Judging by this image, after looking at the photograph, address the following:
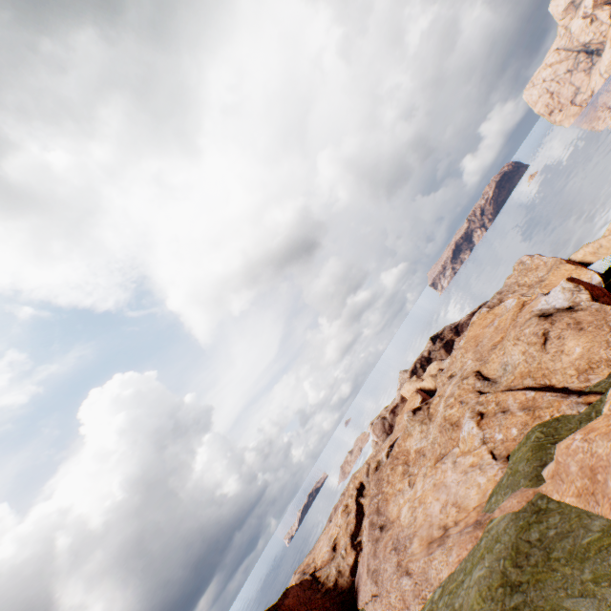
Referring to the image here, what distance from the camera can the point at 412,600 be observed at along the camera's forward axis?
20.2 m

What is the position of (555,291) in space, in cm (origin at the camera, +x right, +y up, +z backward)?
(2303, 128, -2819)

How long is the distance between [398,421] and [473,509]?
51871 millimetres

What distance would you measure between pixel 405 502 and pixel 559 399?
2231 cm

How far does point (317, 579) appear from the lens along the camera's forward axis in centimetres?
4853

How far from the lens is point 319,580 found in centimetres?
4803

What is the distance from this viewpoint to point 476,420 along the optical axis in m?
27.6

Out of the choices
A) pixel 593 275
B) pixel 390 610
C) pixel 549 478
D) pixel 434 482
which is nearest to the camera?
pixel 549 478

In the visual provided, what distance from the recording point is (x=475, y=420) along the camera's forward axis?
27688mm

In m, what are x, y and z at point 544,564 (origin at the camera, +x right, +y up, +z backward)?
(9.31, -10.10, -11.90)

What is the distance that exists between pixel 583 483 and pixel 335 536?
2254 inches

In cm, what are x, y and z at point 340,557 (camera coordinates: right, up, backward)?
(548, -3955, -4803)

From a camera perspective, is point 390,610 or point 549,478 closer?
point 549,478

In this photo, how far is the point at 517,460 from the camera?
68.3ft

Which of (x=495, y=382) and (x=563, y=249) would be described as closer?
(x=495, y=382)

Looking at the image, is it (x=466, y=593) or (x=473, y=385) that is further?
(x=473, y=385)

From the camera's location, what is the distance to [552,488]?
14.9 m

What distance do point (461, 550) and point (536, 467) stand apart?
6794 millimetres

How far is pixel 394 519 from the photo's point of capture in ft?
114

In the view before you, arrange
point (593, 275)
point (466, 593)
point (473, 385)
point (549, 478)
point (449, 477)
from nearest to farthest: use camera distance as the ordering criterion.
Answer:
1. point (466, 593)
2. point (549, 478)
3. point (449, 477)
4. point (473, 385)
5. point (593, 275)

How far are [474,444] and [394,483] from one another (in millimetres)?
19317

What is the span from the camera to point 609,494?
37.8ft

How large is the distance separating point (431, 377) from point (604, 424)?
63.4 m
